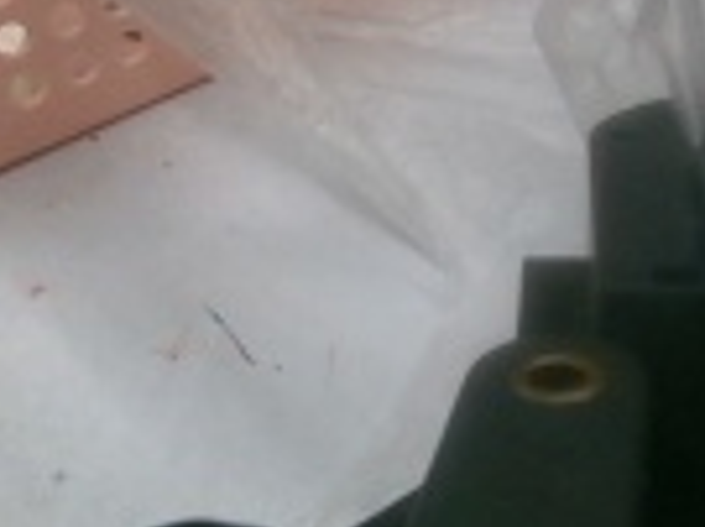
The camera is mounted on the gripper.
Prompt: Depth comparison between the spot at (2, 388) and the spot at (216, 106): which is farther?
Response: The spot at (216, 106).

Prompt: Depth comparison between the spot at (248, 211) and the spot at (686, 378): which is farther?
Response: The spot at (248, 211).

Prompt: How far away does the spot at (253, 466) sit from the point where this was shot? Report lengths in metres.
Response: 0.243 m.

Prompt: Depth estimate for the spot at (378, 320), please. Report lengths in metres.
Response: 0.269 m.

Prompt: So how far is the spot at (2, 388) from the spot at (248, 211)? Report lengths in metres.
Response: 0.072 m.

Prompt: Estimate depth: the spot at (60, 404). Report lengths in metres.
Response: 0.265 m.

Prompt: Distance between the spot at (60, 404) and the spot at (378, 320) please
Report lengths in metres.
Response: 0.070 m.

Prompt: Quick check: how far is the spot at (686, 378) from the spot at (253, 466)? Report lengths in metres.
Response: 0.174 m.

